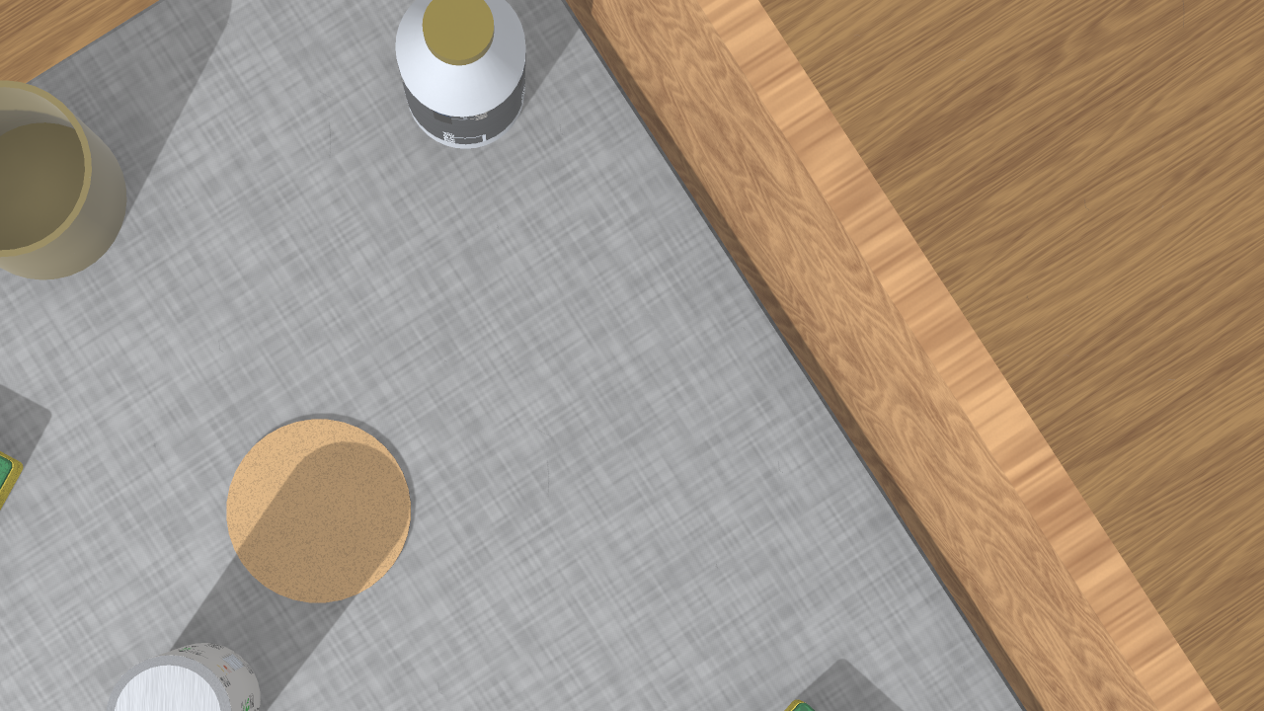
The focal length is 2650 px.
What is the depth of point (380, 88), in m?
1.273
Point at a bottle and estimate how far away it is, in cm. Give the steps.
Pixel: (462, 69)
Edge pixels: (400, 74), (524, 74)
Apparent size = 524 - 400 = 124 px
True size ≈ 5.4 cm
Distance from the camera = focal length × true size / apparent size = 2650 × 5.4 / 124 = 115.4 cm
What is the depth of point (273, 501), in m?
1.253
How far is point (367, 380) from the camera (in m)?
1.263
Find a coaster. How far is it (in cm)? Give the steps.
Pixel: (318, 511)
Edge pixels: (226, 511), (410, 511)
Apparent size = 410 - 226 = 184 px
True size ≈ 8.7 cm
Distance from the camera = focal length × true size / apparent size = 2650 × 8.7 / 184 = 125.3 cm
